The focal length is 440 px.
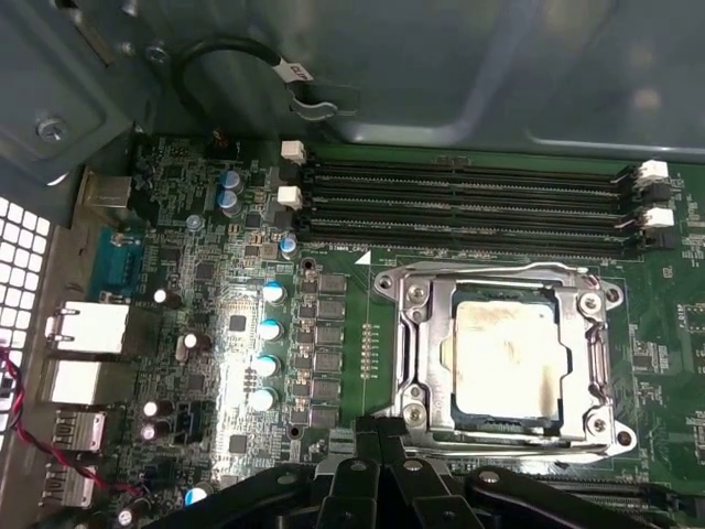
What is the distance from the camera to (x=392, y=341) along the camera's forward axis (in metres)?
0.175

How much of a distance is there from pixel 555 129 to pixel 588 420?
116 millimetres

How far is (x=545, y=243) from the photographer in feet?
0.600

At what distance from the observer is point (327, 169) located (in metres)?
0.187

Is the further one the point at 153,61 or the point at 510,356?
the point at 510,356

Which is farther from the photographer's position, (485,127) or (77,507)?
(485,127)

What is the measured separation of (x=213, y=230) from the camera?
186 mm

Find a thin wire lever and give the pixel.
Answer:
(496, 268)

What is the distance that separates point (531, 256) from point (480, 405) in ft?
0.214

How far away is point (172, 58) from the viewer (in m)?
0.140

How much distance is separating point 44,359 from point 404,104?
0.160 metres

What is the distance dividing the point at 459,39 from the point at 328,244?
90 mm

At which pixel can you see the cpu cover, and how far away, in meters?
(416,331), 0.172 meters

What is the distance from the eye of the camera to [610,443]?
163 mm

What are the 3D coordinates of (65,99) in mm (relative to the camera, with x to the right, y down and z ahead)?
(-79, -47, 120)

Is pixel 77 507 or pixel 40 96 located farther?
pixel 77 507

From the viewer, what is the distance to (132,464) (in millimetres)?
164

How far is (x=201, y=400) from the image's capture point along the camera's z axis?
0.170 meters

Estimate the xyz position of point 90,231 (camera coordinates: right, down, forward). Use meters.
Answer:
(-0.099, -0.014, 0.166)
